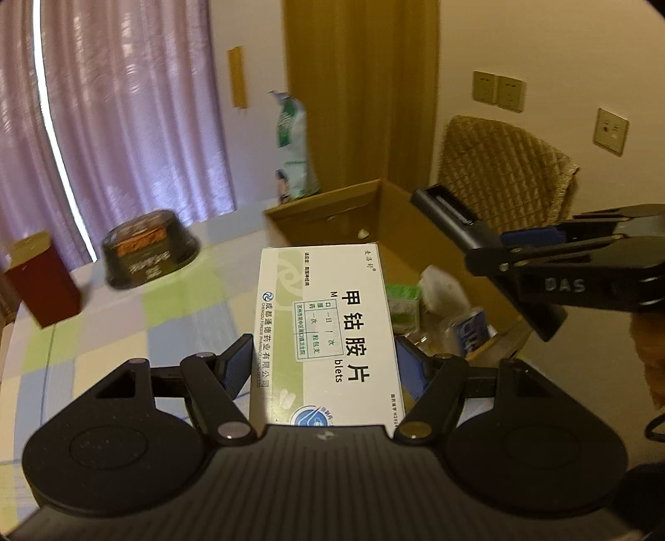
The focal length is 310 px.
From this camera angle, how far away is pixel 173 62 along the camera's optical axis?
102.6 cm

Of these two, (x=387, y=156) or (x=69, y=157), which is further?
(x=69, y=157)

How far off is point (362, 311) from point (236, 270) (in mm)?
419

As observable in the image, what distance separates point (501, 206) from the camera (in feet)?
2.357

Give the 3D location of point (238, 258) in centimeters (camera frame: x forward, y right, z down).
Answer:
(56.5, -16.4, -1.5)

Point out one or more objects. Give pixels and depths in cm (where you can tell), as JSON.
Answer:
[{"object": "dark red box", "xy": [37, 282]}, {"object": "brown cardboard box", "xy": [332, 208], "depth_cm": 48.7}, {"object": "black bowl-shaped pack", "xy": [149, 250], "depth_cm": 49.8}, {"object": "remote control", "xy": [452, 216], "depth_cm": 21.7}, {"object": "checked tablecloth", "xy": [124, 333], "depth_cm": 41.6}]

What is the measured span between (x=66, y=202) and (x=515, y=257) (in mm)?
1617

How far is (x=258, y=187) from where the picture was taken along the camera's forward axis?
3.634ft

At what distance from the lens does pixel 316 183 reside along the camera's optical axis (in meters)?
0.593

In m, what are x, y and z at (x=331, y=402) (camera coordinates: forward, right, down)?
(0.127, 0.002, 0.059)

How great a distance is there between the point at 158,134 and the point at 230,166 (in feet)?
1.296

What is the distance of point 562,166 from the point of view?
526 mm

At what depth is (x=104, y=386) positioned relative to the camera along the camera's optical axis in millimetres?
67

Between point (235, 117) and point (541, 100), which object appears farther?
point (235, 117)

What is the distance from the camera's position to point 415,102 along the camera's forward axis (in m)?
0.813

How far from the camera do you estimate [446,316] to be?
1.171ft

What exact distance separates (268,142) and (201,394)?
2.893 feet

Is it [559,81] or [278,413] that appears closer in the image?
[278,413]
